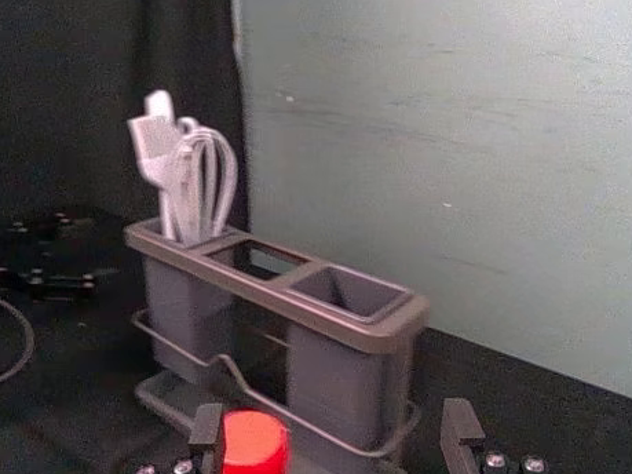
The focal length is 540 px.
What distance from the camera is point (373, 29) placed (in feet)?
2.80

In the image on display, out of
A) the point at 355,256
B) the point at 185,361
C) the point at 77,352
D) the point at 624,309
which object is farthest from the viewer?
the point at 355,256

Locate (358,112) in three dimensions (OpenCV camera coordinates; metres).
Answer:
(0.072, -0.211, 0.916)

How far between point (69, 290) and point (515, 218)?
62.8 cm

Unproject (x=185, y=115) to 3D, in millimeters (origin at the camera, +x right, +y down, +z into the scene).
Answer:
(-245, -229, 1000)

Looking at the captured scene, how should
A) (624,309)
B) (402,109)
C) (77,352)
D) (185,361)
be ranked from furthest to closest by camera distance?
(402,109), (624,309), (77,352), (185,361)

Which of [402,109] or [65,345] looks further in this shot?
[402,109]

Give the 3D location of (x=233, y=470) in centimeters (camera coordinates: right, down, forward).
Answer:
(-2.8, 7.9, 18.5)

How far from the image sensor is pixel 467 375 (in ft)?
1.74

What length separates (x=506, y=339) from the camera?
89.4 centimetres

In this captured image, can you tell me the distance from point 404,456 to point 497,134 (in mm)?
522

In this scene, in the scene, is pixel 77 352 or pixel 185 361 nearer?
pixel 185 361

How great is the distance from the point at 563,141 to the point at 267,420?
0.68 m

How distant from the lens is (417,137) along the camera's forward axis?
86.9cm

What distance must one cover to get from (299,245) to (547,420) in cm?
66.8

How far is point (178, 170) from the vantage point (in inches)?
15.33

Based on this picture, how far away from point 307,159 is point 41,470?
71.1 centimetres

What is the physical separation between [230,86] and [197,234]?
0.67 metres

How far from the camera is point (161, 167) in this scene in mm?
389

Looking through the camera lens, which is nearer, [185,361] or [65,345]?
[185,361]

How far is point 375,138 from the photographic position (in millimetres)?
912

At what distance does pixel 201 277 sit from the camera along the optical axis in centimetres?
36.6

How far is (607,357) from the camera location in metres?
0.81
